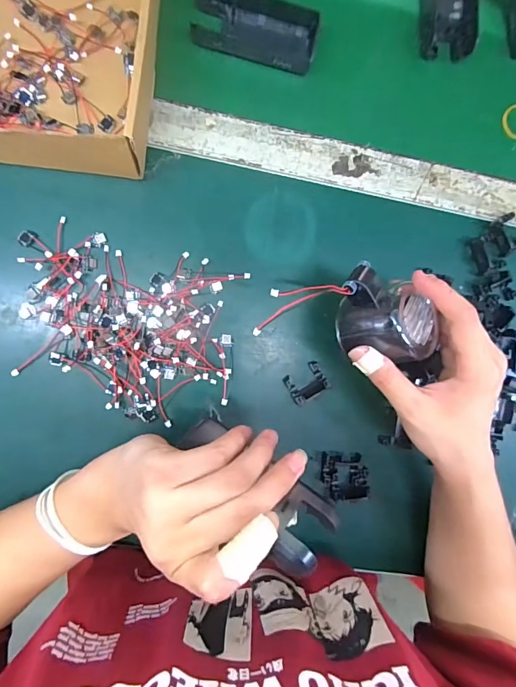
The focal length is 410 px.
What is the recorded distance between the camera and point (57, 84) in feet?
1.080

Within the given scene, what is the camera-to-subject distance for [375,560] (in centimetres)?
40.3

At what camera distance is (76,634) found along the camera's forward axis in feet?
0.886

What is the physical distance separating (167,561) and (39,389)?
20.4 centimetres

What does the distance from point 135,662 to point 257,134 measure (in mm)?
399

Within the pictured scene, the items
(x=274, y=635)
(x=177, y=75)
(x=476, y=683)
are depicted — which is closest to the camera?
(x=274, y=635)

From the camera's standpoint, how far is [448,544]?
346 millimetres

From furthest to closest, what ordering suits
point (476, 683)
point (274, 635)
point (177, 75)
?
point (177, 75) → point (476, 683) → point (274, 635)

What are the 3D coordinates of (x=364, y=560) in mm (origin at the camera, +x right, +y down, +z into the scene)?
(101, 207, 404)

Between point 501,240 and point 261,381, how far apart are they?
0.856ft

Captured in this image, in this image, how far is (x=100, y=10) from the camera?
33.1cm

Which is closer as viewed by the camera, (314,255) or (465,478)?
(465,478)

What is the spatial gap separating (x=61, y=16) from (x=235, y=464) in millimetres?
382

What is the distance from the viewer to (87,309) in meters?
0.345

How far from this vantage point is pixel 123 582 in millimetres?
320

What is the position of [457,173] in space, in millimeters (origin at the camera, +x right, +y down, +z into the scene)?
(190, -163, 390)

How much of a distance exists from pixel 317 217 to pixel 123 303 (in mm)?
191

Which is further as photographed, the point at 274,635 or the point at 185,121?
the point at 185,121

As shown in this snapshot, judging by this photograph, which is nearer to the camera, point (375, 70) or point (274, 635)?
point (274, 635)

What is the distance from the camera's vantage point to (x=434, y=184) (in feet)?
1.267

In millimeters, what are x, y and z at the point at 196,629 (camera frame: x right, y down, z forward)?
(-41, 187, 275)

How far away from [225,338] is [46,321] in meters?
0.152

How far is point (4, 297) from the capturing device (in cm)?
34.1
